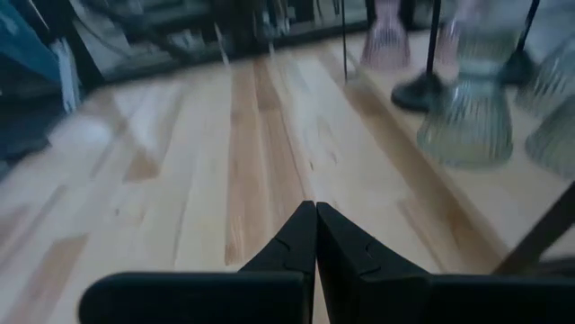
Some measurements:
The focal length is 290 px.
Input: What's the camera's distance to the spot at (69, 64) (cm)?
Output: It's roughly 60.6 cm from the lens.
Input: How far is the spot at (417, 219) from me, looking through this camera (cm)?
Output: 24.2 cm or so.
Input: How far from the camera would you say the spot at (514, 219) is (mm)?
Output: 174 mm, roughly.
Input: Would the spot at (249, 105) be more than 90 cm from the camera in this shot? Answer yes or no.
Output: no
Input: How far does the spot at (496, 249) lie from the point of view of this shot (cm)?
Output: I'd say 16.5 cm.
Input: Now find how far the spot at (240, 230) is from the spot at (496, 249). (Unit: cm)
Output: Around 19.0 cm, point to point.
